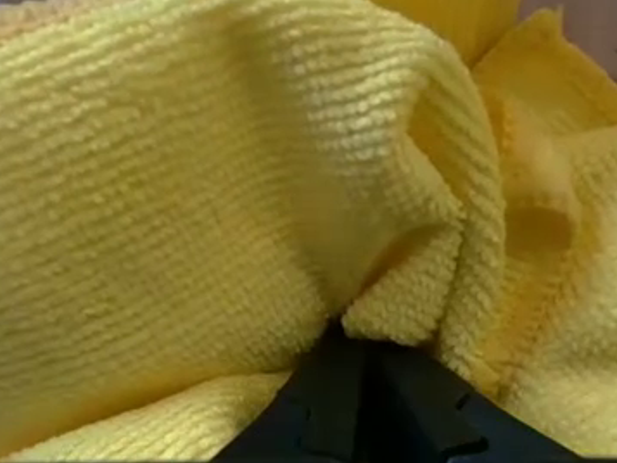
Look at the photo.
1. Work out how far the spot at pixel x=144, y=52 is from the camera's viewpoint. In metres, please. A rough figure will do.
0.08m.
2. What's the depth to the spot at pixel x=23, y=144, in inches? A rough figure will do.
Somewhere near 3in.
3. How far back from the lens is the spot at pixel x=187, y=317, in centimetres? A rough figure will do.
9cm, roughly.
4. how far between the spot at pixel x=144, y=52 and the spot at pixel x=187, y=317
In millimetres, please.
It comes to 42mm.
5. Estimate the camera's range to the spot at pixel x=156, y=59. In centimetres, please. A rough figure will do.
It's about 8cm away.
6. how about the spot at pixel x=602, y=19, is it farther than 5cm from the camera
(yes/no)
yes
